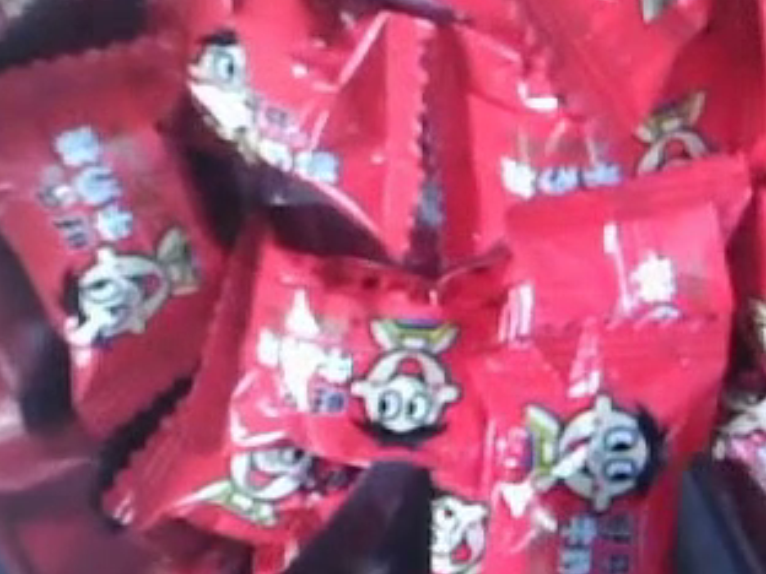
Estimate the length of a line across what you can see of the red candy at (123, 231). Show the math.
Physical size ≈ 4.1 cm
Edges: (38, 64), (191, 364)
Size in pixels = sqrt((191 - 38)^2 + (364 - 64)^2) = 337 px
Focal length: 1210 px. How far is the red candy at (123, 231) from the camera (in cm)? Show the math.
Depth = focal length * physical size / size in pixels = 1210 * 4.1 / 337 = 14.7 cm
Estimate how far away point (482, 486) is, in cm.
15.0
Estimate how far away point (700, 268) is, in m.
0.13
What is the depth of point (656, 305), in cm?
13.3
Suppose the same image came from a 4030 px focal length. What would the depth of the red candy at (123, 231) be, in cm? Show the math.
Depth = focal length * physical size / size in pixels = 4030 * 4.1 / 337 = 49.0 cm
